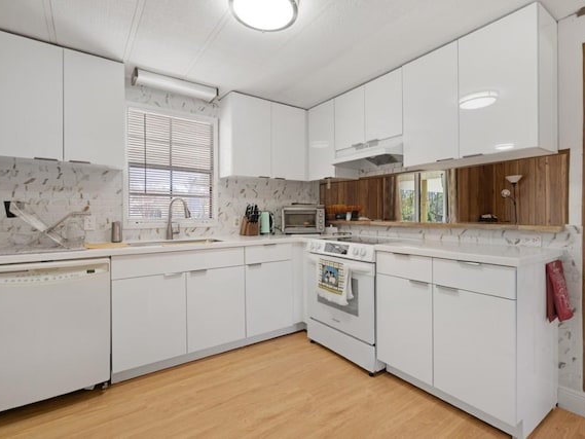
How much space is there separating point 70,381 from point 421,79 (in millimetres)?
3176

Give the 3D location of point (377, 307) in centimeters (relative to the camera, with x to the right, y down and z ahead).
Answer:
(63, 65, 226)

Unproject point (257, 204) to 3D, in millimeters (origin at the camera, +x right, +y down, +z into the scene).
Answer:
(-394, -177, 3573)

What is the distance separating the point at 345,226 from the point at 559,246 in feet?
6.58

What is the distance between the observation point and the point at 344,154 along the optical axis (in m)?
3.10

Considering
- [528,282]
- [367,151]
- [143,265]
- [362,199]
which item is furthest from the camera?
[362,199]

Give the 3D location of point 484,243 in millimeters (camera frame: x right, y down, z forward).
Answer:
(1428, 175, 2261)

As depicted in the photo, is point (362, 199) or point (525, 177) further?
point (362, 199)

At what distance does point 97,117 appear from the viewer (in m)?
2.42

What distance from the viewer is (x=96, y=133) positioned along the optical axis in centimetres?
241

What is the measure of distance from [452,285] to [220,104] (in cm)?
278

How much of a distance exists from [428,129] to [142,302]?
96.3 inches

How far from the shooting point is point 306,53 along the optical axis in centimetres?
240

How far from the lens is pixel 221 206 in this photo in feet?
11.0

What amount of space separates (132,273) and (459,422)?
7.47 feet

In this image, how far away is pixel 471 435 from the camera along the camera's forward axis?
5.37 ft

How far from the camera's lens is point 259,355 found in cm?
262

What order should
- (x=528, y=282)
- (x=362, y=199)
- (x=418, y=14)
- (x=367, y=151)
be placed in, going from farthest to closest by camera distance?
(x=362, y=199)
(x=367, y=151)
(x=418, y=14)
(x=528, y=282)

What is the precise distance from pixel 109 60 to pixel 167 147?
830mm

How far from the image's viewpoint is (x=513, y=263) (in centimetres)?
151

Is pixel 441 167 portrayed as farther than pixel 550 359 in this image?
Yes

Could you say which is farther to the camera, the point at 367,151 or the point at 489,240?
the point at 367,151

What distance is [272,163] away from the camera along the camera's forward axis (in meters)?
3.32
